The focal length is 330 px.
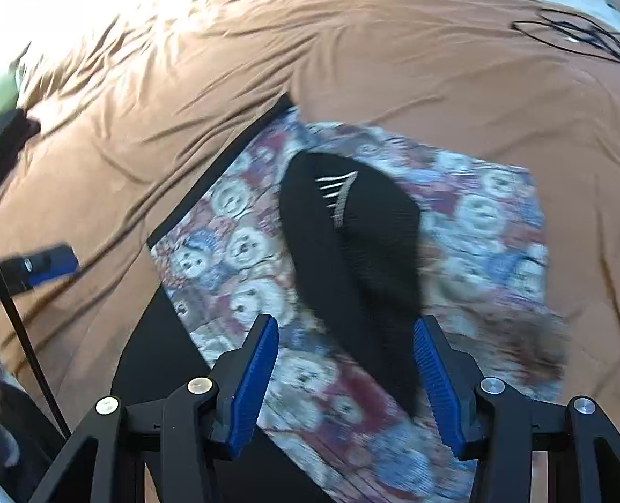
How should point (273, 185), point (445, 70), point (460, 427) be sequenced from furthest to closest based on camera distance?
point (445, 70) → point (273, 185) → point (460, 427)

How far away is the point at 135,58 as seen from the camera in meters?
0.609

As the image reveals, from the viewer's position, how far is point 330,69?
0.433 m

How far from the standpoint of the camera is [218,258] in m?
0.273

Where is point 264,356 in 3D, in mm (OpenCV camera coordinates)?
(-13, 30, 96)

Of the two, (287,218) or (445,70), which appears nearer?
(287,218)

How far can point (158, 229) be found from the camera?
32.2 cm

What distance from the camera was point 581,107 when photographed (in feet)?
1.036

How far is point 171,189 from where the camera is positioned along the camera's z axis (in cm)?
35.9

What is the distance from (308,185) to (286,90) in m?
0.227

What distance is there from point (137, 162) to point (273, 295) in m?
0.294

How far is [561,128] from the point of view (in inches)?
12.23

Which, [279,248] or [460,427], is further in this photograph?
[279,248]

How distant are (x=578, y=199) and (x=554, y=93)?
183 mm

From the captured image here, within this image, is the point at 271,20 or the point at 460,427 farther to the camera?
the point at 271,20

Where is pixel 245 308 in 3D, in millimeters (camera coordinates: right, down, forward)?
(-46, 40, 242)

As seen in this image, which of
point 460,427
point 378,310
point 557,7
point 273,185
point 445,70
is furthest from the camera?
point 557,7

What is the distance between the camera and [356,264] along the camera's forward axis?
22.4cm

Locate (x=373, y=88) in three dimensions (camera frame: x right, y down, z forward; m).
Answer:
(0.076, -0.206, 0.398)

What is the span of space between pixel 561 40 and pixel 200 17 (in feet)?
2.565

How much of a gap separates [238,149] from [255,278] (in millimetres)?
144

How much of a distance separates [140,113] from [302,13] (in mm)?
359

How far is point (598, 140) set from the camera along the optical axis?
0.290 meters
